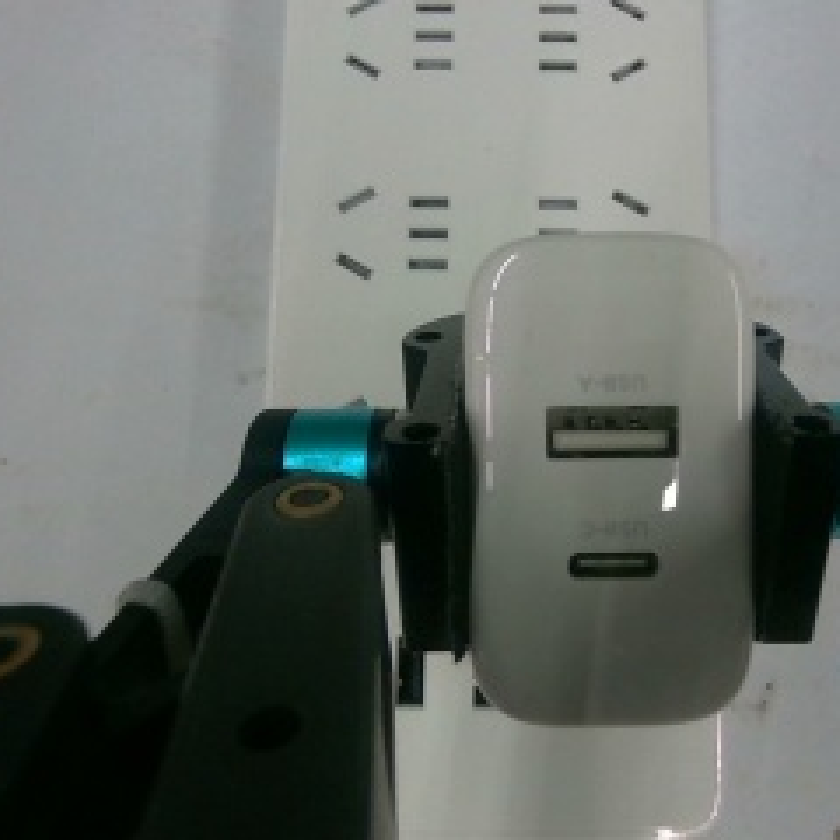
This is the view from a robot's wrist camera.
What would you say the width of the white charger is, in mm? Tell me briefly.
Probably around 33 millimetres.
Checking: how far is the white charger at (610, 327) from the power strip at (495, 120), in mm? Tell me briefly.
Just about 78 millimetres.
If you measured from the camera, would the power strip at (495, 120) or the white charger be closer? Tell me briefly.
Pretty sure it's the white charger.
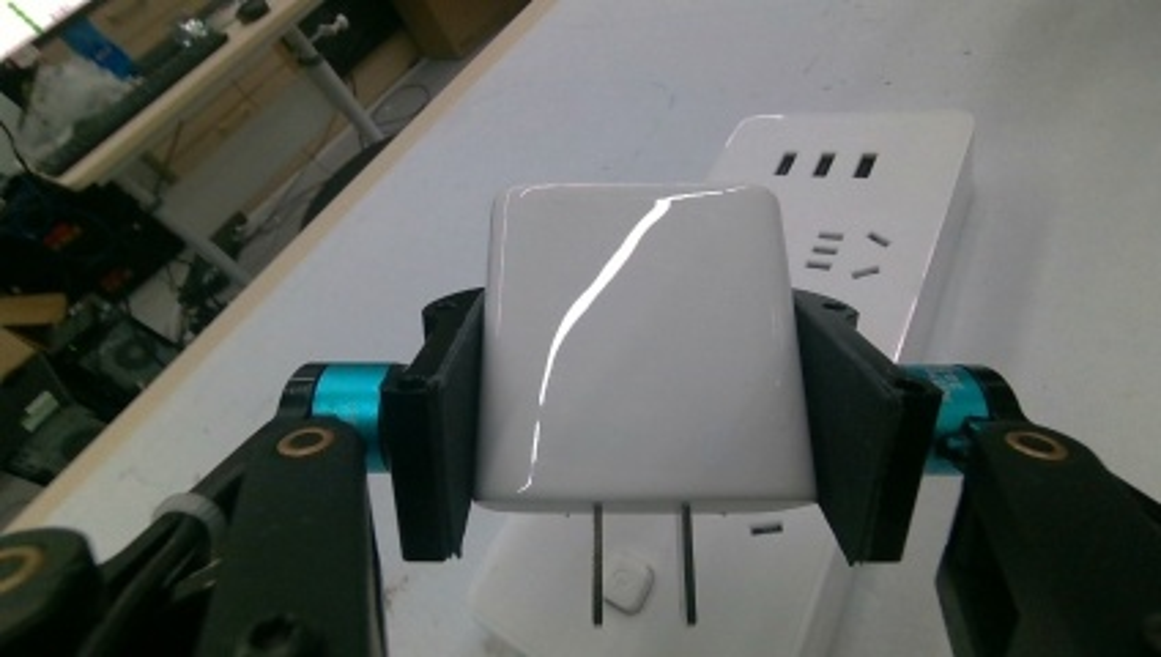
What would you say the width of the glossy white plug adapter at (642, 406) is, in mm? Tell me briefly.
Probably around 47 millimetres.
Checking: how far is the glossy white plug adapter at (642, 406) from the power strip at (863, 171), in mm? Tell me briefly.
Just about 160 millimetres.
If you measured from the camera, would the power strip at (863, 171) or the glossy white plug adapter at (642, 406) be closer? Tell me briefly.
Pretty sure it's the glossy white plug adapter.
